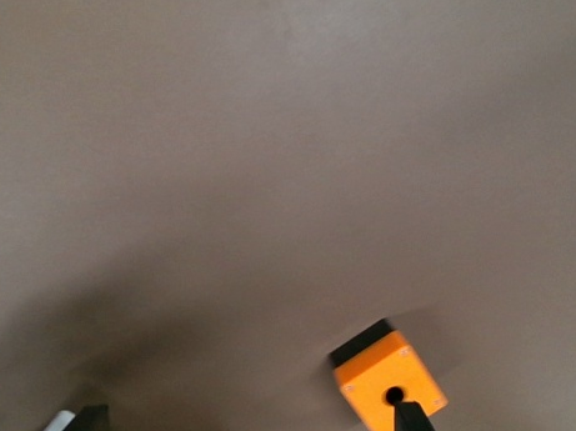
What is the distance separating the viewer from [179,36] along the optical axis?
412 mm

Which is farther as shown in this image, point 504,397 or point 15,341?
point 504,397

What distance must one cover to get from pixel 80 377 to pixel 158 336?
0.09 meters

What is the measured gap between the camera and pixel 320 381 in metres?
0.49

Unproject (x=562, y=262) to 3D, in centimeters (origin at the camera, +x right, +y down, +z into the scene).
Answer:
(28.4, 4.9, 49.7)

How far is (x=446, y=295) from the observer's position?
49.0 cm

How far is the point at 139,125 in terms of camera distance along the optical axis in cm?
42.3

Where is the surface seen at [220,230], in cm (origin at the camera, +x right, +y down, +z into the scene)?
(-6.3, 1.4, 45.0)

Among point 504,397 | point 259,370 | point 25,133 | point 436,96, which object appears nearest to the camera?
point 25,133

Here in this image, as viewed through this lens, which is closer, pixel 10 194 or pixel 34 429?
pixel 10 194

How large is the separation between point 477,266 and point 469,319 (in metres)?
0.06

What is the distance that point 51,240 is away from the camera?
1.425ft

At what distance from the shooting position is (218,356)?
0.47 meters

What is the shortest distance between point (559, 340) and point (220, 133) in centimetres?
41.8

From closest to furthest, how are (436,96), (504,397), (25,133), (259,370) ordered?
(25,133) → (436,96) → (259,370) → (504,397)

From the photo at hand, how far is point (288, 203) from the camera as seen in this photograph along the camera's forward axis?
1.482 feet

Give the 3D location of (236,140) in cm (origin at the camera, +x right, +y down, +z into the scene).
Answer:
(-4.6, -6.7, 43.5)

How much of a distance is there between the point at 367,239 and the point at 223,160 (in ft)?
0.51

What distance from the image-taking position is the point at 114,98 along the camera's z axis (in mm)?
416

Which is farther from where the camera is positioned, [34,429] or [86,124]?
[34,429]

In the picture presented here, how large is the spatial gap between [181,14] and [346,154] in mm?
186

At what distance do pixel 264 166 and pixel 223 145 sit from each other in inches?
1.63

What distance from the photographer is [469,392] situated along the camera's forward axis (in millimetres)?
517
